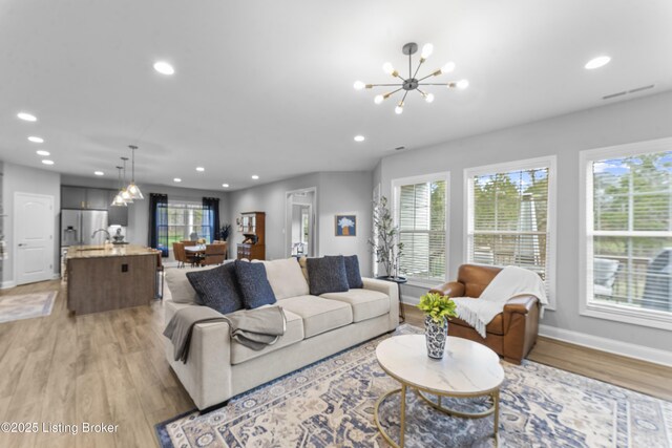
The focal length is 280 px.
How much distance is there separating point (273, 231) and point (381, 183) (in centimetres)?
429

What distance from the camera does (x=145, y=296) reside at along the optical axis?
4770 mm

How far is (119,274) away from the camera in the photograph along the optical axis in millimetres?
4562

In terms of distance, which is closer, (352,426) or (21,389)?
(352,426)

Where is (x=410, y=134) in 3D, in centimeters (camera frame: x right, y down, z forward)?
(110, -132, 417)

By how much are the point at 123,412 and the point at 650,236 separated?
4996 millimetres

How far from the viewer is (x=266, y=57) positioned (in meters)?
2.29

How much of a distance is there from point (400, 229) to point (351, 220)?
176 centimetres

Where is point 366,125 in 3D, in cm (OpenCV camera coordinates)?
(42, -134, 383)

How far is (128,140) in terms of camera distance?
4.45 metres

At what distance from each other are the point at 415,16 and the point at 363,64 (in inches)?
24.6

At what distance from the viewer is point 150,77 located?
2598 mm

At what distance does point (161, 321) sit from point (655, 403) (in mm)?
5160

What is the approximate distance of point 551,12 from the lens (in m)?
1.81

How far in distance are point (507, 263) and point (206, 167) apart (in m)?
6.24

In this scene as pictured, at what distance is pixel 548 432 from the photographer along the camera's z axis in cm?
182

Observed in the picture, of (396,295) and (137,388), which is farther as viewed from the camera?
(396,295)

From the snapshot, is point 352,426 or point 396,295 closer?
point 352,426

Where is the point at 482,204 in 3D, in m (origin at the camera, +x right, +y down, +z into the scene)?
(2.14, -0.29, 4.11)

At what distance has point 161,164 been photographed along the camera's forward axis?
6148 millimetres

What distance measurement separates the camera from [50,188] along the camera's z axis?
22.4 ft

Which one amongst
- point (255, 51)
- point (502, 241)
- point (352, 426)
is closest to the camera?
point (352, 426)

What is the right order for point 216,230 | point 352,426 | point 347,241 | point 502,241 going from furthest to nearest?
point 216,230 > point 347,241 > point 502,241 > point 352,426
